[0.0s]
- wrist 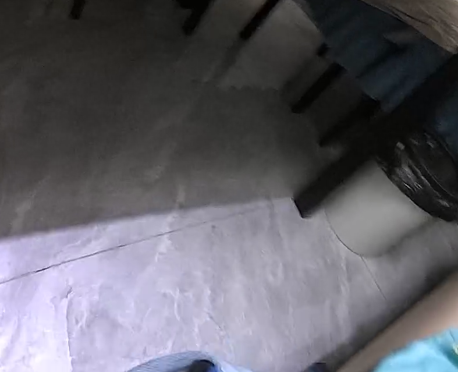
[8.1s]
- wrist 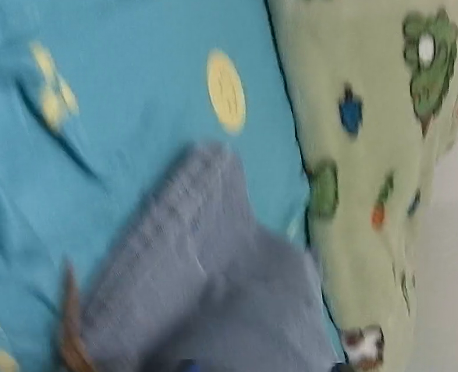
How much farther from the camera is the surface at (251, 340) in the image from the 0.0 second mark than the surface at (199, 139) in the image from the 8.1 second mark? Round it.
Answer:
13 inches
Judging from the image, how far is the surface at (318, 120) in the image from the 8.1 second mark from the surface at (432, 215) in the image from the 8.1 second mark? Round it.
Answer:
35 inches
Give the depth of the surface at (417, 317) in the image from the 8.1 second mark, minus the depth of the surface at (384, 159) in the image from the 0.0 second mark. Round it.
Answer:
6 inches
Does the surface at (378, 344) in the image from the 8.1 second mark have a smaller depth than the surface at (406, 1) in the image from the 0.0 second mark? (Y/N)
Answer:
Y
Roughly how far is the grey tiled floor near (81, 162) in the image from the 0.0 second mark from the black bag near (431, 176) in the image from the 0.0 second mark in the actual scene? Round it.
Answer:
24 inches
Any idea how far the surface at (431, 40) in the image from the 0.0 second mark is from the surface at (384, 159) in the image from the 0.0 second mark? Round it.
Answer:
11 inches
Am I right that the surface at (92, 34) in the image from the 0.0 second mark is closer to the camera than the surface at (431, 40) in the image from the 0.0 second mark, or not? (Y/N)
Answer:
N
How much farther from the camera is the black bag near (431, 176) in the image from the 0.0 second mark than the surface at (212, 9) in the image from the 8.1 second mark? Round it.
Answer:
14 inches
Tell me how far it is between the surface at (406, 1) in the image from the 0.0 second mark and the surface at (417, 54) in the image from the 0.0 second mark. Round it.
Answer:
5 inches
